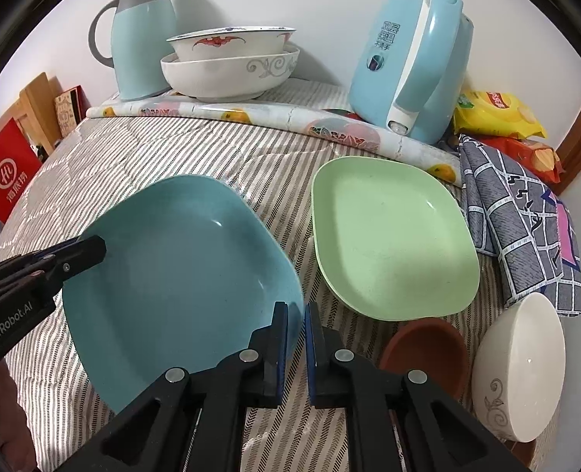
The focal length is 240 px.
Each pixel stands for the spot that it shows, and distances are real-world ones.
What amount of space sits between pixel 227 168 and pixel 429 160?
0.215 metres

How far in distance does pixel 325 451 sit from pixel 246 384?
10.4 cm

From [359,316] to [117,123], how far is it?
0.416 meters

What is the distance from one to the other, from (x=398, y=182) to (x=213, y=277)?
181 mm

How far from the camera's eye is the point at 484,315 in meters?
0.156

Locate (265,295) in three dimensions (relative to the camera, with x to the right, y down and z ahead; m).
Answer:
(-0.015, 0.036, 0.142)

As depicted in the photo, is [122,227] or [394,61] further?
[394,61]

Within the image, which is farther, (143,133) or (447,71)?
(143,133)

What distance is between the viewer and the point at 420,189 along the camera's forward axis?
7.95 inches

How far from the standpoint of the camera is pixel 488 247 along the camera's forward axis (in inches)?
7.00

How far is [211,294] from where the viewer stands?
143 mm

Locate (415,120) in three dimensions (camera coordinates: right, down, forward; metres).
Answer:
(0.144, -0.137, 0.226)

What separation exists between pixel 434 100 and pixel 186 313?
31.6 centimetres

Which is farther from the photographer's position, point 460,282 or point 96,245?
point 460,282

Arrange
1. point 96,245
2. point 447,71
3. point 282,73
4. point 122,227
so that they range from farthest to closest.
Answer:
point 282,73 → point 447,71 → point 122,227 → point 96,245

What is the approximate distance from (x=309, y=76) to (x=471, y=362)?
0.468 m

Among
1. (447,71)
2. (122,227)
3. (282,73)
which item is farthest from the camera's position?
(282,73)

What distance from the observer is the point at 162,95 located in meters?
0.314

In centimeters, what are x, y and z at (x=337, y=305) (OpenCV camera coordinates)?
(3.3, 4.8, 15.8)

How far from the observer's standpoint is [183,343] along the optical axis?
0.420ft

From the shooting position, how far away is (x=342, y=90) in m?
0.342

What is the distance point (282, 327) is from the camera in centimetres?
9.3

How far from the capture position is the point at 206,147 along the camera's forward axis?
0.773 feet
